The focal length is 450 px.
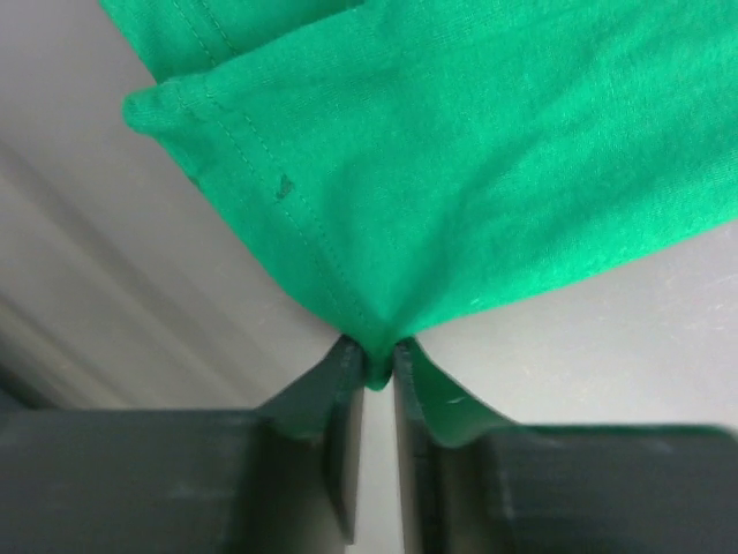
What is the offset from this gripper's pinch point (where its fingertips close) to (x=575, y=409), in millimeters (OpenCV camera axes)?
(73, 29, 15)

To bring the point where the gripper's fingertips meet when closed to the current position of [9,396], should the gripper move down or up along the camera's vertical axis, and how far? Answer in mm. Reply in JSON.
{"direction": "down", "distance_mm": 20}

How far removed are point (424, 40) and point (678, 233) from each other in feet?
0.278

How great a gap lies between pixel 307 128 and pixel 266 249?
35 millimetres

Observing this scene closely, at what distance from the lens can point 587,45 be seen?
11.1cm

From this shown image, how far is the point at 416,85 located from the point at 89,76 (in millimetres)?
85

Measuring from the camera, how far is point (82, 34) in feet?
0.367

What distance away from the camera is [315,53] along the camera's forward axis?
0.338 ft

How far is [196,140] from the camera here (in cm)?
10.9

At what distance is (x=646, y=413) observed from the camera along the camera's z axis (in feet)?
0.542

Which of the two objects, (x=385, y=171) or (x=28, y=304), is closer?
(x=385, y=171)

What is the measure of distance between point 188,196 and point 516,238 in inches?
3.70

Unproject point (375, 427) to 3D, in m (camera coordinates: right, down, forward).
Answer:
(0.000, 0.055, 0.166)

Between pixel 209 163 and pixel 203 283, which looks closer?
pixel 209 163

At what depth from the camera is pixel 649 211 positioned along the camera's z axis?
0.118 m

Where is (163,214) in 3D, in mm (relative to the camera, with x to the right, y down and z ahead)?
(-62, -19, 132)

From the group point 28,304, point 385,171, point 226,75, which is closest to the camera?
point 226,75

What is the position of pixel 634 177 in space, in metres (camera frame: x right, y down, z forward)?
(0.069, -0.027, 0.119)

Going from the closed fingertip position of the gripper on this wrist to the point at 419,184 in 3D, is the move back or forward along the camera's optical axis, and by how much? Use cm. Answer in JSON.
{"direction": "back", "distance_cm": 2.6}

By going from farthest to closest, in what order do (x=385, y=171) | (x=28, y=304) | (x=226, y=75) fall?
(x=28, y=304), (x=385, y=171), (x=226, y=75)

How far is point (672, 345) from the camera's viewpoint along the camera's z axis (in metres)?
0.153

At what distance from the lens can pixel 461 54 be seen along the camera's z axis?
110 millimetres

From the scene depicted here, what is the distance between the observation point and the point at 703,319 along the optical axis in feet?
0.488

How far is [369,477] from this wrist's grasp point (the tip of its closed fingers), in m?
0.066

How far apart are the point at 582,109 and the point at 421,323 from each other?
7.3 centimetres

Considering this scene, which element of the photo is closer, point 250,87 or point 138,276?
point 250,87
